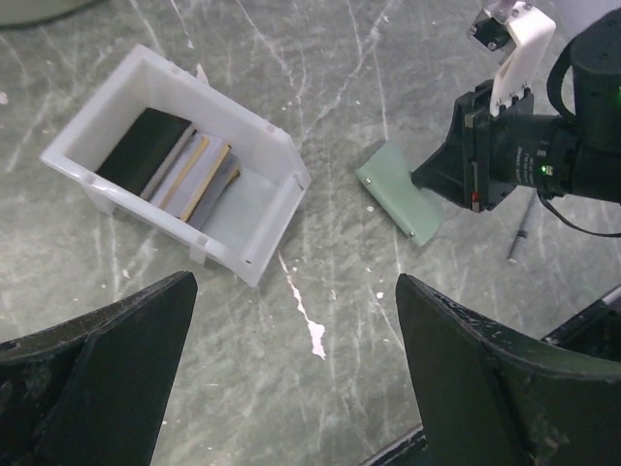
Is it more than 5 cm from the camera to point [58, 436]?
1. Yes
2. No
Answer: 1.
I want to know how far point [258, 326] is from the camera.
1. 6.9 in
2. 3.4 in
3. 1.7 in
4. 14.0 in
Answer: 4.
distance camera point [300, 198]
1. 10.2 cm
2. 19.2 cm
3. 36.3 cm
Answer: 3.
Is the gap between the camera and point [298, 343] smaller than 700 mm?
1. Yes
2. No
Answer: 1.
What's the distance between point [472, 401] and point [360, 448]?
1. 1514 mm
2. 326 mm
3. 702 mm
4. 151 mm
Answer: 2.
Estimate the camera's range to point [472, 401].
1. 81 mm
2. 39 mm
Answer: 1.
